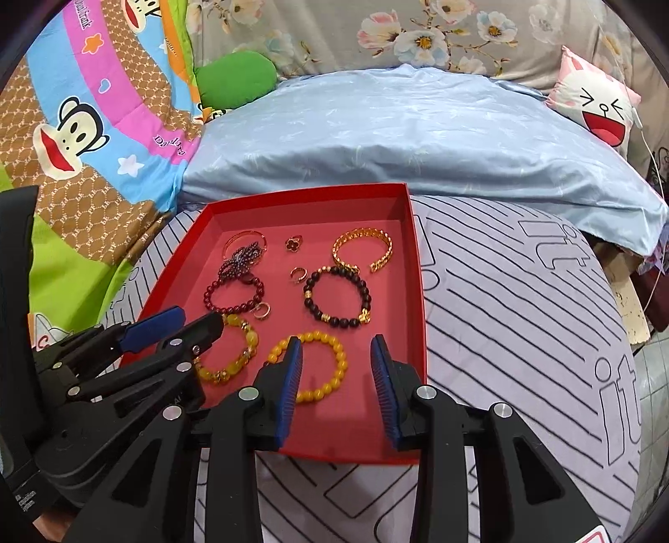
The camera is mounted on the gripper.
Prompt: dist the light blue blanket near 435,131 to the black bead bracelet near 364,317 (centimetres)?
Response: 35.0 cm

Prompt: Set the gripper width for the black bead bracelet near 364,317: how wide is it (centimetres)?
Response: 5.8 cm

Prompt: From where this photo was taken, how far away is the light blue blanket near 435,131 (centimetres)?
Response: 35.8 cm

